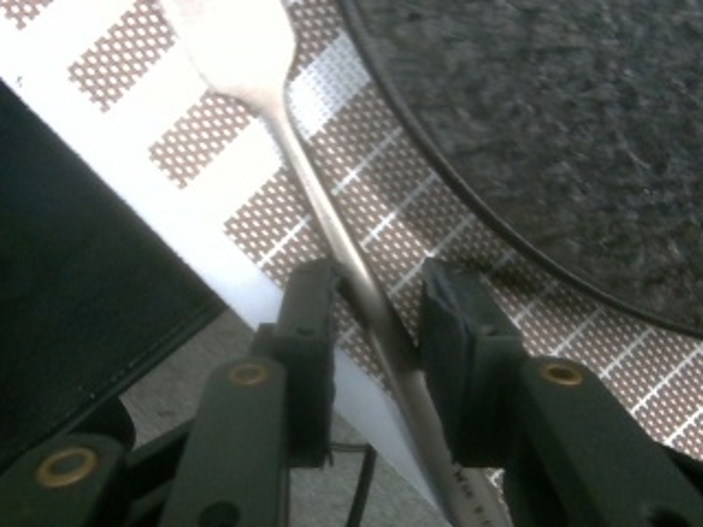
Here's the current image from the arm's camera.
For this image, determine the depth of the spot at pixel 157,135. Use cm. About 10.1 cm.
What's the depth to the striped placemat near 220,121? Use cm. It's roughly 10.2 cm from the lens.
does the camera sit more than 4.8 cm from the black plate near 618,132
(Y/N) Y
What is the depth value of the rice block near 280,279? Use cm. I can't see the rice block here.
I'm trying to tell which is farther from the camera, the spot at pixel 233,407 or the spot at pixel 614,159. The spot at pixel 614,159 is the farther one.
